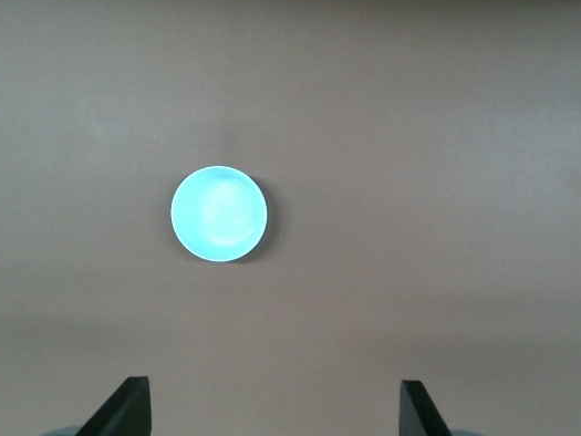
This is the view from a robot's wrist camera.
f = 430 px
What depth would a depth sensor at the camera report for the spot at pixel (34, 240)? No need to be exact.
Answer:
It's about 59 centimeters away.
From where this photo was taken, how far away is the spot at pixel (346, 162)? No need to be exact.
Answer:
Maybe 57 centimeters.
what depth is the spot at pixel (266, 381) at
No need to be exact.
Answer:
Looks like 59 centimeters.
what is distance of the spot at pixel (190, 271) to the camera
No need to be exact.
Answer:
59 centimeters or so.
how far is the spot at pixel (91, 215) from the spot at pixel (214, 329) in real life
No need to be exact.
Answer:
Best guess: 23 centimeters.
